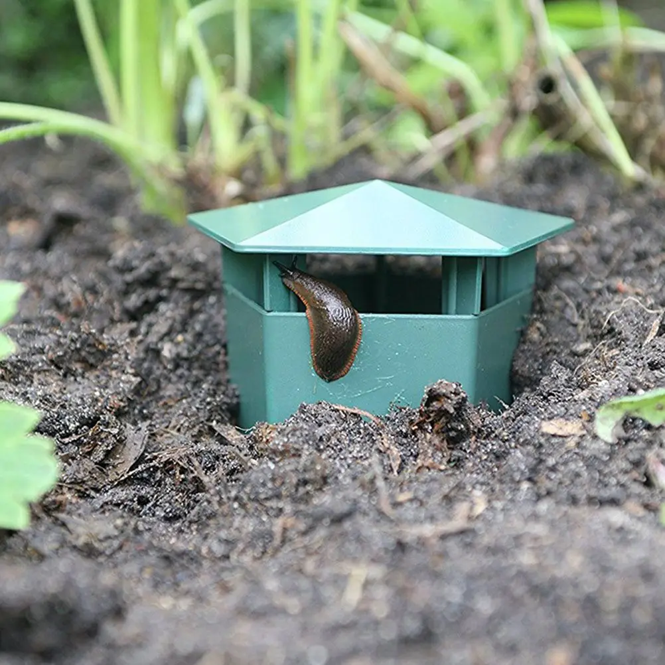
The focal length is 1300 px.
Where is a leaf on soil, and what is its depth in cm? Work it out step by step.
Location: (127, 452)
Edge pixels: (109, 481), (143, 424)
Apparent span = √((143 − 109)² + (481 − 424)²) = 66 px
Physical span ≈ 2.4 cm
Distance from the camera = focal length × physical span / apparent span = 1300 × 2.4 / 66 = 47.3 cm
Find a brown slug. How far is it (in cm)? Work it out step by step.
Location: (326, 322)
Edge pixels: (294, 261), (347, 371)
Apparent span = √((347 − 294)² + (371 − 261)²) = 122 px
Physical span ≈ 4.3 cm
Distance from the camera = focal length × physical span / apparent span = 1300 × 4.3 / 122 = 45.8 cm
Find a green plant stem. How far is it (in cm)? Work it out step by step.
Location: (425, 56)
Edge pixels: (347, 12), (490, 97)
Apparent span = √((490 − 347)² + (97 − 12)²) = 166 px
Physical span ≈ 9.0 cm
Distance from the camera = focal length × physical span / apparent span = 1300 × 9.0 / 166 = 70.5 cm
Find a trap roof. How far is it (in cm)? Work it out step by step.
Location: (377, 223)
Edge pixels: (191, 223), (571, 225)
Apparent span = √((571 − 191)² + (225 − 223)²) = 380 px
Physical span ≈ 13.6 cm
Distance from the camera = focal length × physical span / apparent span = 1300 × 13.6 / 380 = 46.5 cm
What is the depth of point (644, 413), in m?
0.413
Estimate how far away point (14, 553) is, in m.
0.395
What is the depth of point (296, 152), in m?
0.704
